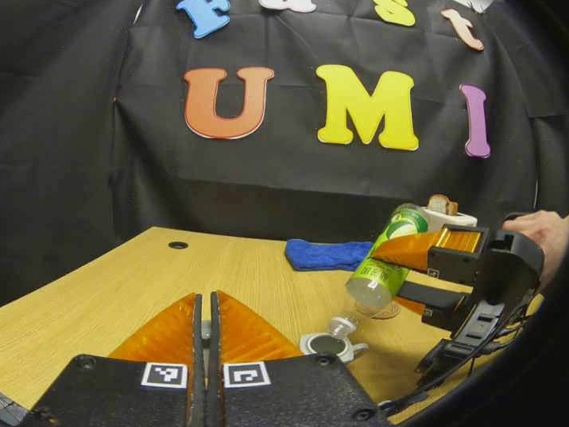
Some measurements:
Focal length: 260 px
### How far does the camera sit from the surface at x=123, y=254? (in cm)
Approx. 49.2 centimetres.

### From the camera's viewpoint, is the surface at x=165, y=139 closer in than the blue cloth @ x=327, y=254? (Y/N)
N.

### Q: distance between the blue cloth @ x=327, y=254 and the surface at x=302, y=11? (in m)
Approx. 1.012 metres.

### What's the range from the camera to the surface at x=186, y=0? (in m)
Approx. 0.710 metres.

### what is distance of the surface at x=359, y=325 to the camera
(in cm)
Approx. 37.0 centimetres.

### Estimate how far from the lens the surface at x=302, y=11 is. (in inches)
Approx. 27.7 inches.

